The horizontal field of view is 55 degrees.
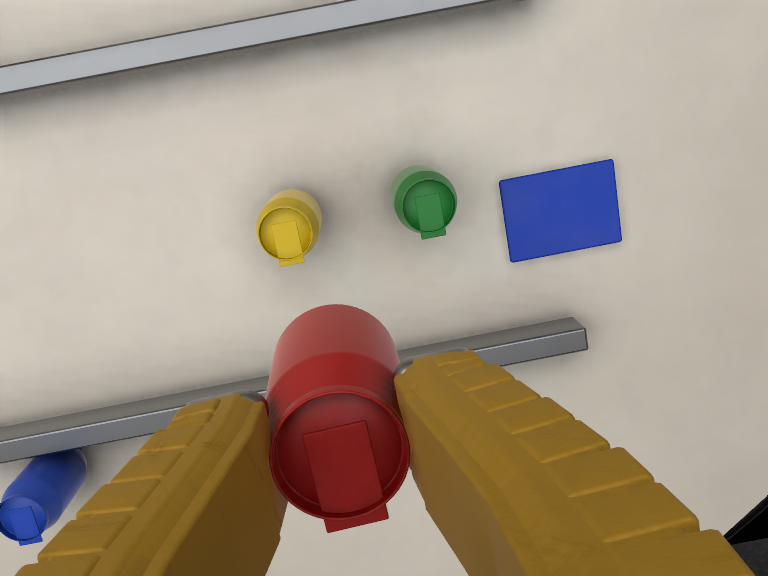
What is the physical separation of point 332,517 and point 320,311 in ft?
0.204

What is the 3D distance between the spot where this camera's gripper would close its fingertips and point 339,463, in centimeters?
0.8

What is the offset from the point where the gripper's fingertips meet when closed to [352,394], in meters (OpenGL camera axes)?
(0.003, 0.011, 0.013)

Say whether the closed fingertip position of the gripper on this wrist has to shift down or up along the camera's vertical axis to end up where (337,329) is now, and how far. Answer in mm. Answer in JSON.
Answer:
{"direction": "up", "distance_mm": 23}

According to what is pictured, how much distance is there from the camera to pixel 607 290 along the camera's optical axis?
1.619ft

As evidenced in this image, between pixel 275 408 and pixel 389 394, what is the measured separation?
0.082ft

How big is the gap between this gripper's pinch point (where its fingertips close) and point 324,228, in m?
0.318

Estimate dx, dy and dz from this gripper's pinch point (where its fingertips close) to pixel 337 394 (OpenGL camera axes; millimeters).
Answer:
(0, 11, 9)

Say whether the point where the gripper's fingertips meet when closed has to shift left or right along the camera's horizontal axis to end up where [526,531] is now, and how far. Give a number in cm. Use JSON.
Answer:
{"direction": "right", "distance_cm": 2.8}

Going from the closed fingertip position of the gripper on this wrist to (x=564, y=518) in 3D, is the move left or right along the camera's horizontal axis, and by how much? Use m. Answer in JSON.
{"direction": "right", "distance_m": 0.033}

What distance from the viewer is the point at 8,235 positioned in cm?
46.5

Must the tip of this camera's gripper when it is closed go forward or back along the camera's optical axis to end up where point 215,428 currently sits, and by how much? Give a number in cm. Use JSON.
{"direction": "back", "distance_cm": 2.1}

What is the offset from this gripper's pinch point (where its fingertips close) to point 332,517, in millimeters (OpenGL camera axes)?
(-1, -16, 6)

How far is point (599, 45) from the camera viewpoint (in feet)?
1.495

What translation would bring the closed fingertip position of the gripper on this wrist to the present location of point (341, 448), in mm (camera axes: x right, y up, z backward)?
(1, -1, 8)

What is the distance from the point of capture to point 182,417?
15.4 cm

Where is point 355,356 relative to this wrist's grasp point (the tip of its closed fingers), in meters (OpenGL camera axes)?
(0.003, 0.018, -0.001)

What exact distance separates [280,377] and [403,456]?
33 millimetres

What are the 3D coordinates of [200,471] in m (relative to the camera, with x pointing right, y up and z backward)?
(-0.032, -0.032, -0.129)

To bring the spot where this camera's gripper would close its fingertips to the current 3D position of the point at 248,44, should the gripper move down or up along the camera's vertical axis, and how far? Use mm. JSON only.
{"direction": "up", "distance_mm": 172}
